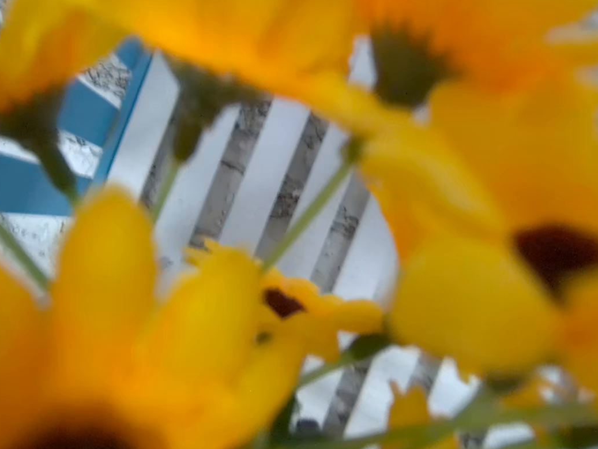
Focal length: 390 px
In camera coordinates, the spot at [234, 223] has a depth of 20.2 centimeters.
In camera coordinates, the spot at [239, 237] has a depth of 20.2 centimeters.
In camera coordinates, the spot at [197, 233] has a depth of 20.3 centimeters.
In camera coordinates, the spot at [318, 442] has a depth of 8.7 centimeters.
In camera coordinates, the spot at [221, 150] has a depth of 20.4 centimeters.
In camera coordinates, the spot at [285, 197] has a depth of 20.3 centimeters.
